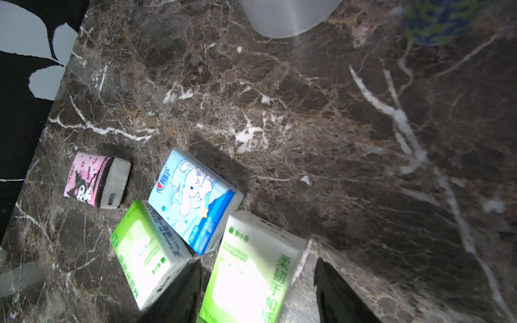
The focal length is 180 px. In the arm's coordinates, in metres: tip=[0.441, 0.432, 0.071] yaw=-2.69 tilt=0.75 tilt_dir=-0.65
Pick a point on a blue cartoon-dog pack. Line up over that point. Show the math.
Blue cartoon-dog pack: pixel (193, 195)
Going straight down, the gripper lands at: (271, 257)
Gap right in the image ≈ -0.065 m
Gap up in the image ≈ 0.037 m
Image right, in the arm's axes = (cos(yaw), sin(yaw)) = (cos(-2.69), sin(-2.69)) = (-0.900, -0.436)
Image up, in the arm's axes = (-sin(yaw), cos(yaw)) = (0.436, -0.900)
Move = gap right × image right + gap up × image up = -0.065 × (-0.900, -0.436) + 0.037 × (0.436, -0.900) = (0.075, -0.005) m
Target = tip + move = (0.441, 0.432) + (0.075, -0.005) = (0.516, 0.427) m
Length of the move = √(0.075² + (-0.005)²) = 0.075 m
Lined up to begin with (within 0.02 m)? 0.075 ≥ 0.02, so no
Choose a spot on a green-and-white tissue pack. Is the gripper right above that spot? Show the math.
Green-and-white tissue pack: pixel (249, 279)
Going straight down, the gripper lands at: (271, 257)
Gap right in the image ≈ -0.015 m
Gap up in the image ≈ -0.014 m
Image right, in the arm's axes = (cos(yaw), sin(yaw)) = (cos(-2.69), sin(-2.69)) = (-0.900, -0.436)
Image up, in the arm's axes = (-sin(yaw), cos(yaw)) = (0.436, -0.900)
Move = gap right × image right + gap up × image up = -0.015 × (-0.900, -0.436) + (-0.014) × (0.436, -0.900) = (0.007, 0.019) m
Target = tip + move = (0.441, 0.432) + (0.007, 0.019) = (0.448, 0.451) m
Length of the move = √(0.007² + 0.019²) = 0.02025 m
Lined up (within 0.02 m)? 0.02025 ≥ 0.02, so no
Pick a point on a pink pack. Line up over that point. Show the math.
Pink pack: pixel (94, 181)
Going straight down, the gripper lands at: (271, 257)
Gap right in the image ≈ -0.201 m
Gap up in the image ≈ 0.053 m
Image right, in the arm's axes = (cos(yaw), sin(yaw)) = (cos(-2.69), sin(-2.69)) = (-0.900, -0.436)
Image up, in the arm's axes = (-sin(yaw), cos(yaw)) = (0.436, -0.900)
Move = gap right × image right + gap up × image up = -0.201 × (-0.900, -0.436) + 0.053 × (0.436, -0.900) = (0.204, 0.040) m
Target = tip + move = (0.441, 0.432) + (0.204, 0.040) = (0.645, 0.472) m
Length of the move = √(0.204² + 0.040²) = 0.208 m
Lined up to begin with (within 0.02 m)? 0.208 ≥ 0.02, so no
